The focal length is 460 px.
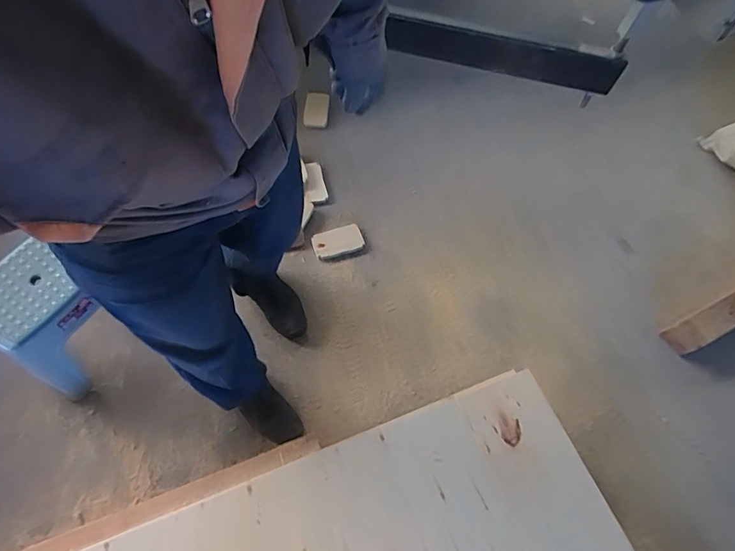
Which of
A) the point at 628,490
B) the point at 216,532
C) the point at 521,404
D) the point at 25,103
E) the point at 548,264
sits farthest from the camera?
the point at 548,264

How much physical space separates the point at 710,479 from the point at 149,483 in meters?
1.445

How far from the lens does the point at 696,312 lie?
1.383 m

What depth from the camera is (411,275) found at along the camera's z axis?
139.1 cm

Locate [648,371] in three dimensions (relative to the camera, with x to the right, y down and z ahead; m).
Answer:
(0.787, 0.272, 1.372)

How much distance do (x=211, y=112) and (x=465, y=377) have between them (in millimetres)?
1068

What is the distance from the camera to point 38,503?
1043 millimetres

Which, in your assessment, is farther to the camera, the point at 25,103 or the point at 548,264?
the point at 548,264

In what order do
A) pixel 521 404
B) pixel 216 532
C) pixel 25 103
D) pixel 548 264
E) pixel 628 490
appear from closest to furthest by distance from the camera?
1. pixel 25 103
2. pixel 216 532
3. pixel 521 404
4. pixel 628 490
5. pixel 548 264

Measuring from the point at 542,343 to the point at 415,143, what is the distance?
0.733m

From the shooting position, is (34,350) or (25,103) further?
(34,350)

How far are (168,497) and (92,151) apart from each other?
1038 millimetres

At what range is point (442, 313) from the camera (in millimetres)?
1345

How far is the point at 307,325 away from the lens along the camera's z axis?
4.257 feet

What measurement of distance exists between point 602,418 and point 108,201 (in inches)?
52.03

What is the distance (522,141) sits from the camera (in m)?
1.779

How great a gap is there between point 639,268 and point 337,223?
0.951 meters

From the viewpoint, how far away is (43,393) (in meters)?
1.159

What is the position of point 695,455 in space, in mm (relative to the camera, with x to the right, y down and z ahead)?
(871, 480, 1311)

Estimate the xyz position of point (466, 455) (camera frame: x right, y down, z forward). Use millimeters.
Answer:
(213, 390, 1023)

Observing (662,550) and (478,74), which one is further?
(478,74)

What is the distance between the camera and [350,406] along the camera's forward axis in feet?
3.998

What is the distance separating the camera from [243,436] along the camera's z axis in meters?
1.152
